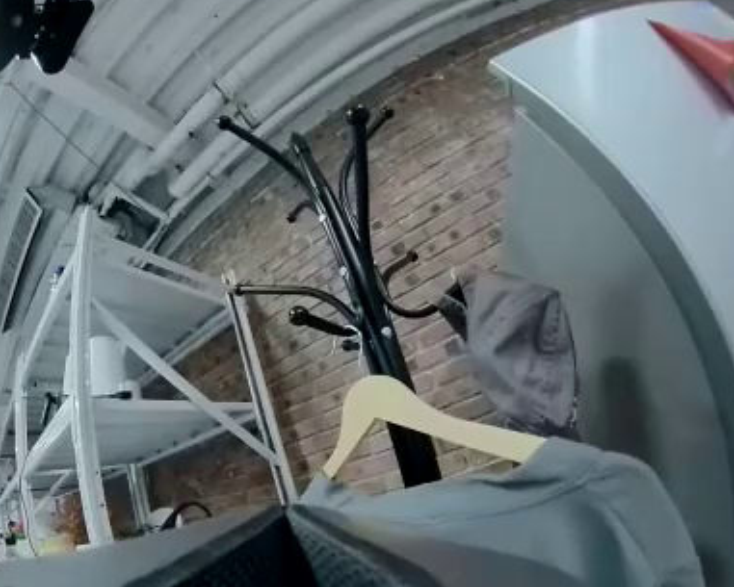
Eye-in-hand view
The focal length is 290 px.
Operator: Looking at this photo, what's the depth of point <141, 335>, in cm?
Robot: 97.3cm
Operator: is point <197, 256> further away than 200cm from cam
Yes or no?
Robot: no
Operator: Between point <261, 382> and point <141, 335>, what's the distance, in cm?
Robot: 59.5cm
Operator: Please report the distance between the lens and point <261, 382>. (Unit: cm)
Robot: 91.7cm
